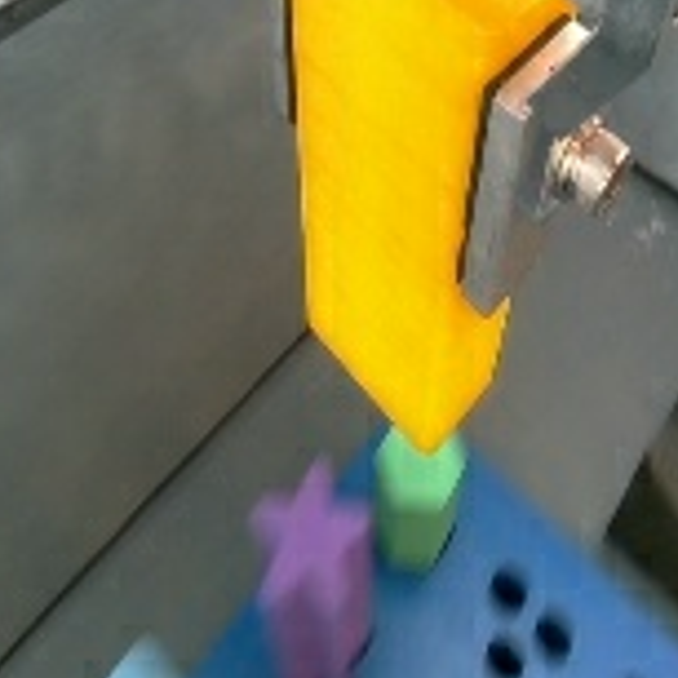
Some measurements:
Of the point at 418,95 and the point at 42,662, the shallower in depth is the point at 418,95.
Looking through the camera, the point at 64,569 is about 39.7 centimeters away.
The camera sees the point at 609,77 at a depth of 9.9 centimeters.
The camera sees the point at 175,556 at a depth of 41.3 centimeters.
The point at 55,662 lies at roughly 38.6 centimeters from the camera.
